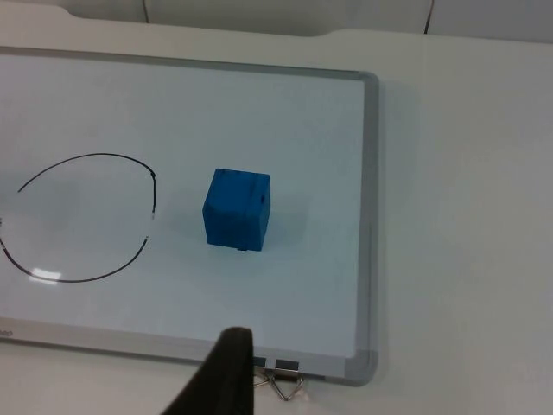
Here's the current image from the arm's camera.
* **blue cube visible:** Yes
